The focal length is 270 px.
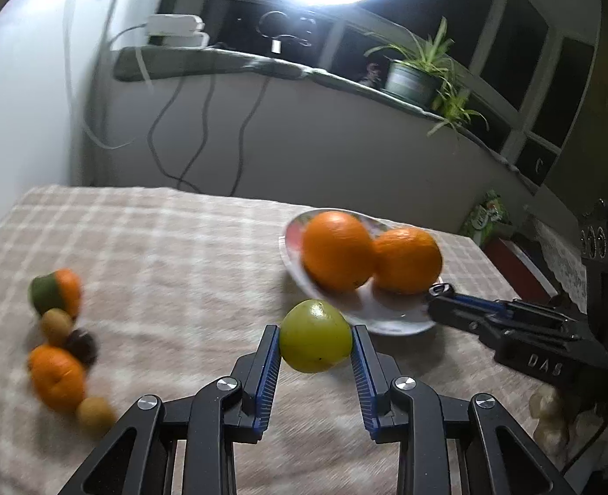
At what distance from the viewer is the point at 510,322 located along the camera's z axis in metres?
0.118

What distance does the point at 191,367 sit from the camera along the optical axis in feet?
0.520

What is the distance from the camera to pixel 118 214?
0.835ft

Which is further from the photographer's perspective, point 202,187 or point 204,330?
point 202,187

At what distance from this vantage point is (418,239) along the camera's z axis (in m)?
0.227

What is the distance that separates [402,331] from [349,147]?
0.534m

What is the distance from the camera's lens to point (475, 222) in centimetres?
83.7

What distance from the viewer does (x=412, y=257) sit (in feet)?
0.730

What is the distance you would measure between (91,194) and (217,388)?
33.4 cm

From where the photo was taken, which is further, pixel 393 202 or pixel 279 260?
pixel 393 202

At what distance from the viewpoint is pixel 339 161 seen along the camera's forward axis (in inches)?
25.50

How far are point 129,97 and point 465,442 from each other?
0.680m

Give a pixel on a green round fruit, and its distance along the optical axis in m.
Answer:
(314,343), 0.106 m

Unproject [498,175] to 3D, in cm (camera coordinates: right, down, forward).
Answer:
(69.9, -27.4, 76.7)

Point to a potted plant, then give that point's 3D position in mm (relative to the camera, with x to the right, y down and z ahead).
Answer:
(413, 75), at (286, -468, 571)

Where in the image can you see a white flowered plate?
(386,318)

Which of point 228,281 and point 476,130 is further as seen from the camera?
point 476,130

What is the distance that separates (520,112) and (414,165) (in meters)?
1.682

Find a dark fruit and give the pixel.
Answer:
(81, 345)

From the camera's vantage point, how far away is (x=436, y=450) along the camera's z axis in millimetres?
46

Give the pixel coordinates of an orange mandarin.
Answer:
(56, 378)

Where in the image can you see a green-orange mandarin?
(54,291)

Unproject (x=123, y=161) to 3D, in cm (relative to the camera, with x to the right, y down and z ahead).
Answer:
(-41.9, -20.4, 50.1)
